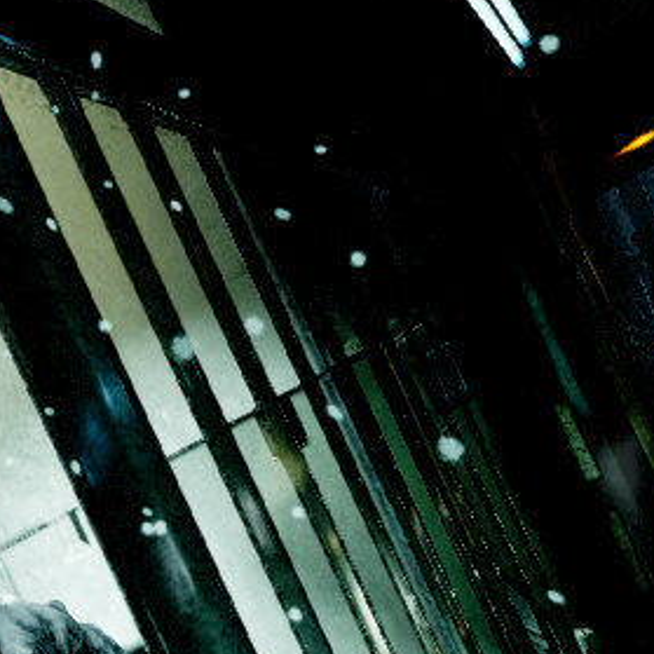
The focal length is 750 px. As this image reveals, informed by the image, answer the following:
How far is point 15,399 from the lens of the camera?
2901mm

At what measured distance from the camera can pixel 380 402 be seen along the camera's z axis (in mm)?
2216

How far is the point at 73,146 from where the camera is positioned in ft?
3.71

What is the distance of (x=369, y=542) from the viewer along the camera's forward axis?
2.23m

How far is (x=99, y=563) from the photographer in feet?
8.97

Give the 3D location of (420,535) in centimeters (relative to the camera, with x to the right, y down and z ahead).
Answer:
(18, 41, 139)

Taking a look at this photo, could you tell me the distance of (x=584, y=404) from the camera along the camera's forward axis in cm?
200

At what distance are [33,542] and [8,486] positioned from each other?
0.23 metres

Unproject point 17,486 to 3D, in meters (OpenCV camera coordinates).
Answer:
(-1.14, 0.62, 2.91)

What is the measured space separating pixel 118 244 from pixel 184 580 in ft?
1.54

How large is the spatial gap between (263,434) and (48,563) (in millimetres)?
1101

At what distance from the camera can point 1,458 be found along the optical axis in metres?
2.94

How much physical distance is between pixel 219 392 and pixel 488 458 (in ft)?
3.14

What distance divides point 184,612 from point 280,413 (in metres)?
0.41

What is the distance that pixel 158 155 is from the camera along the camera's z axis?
1300 mm

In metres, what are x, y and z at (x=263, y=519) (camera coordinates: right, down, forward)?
(-0.09, 0.27, 1.04)

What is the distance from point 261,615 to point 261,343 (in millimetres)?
897

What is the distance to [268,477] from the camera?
2.40 m

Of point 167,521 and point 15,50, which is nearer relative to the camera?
point 167,521
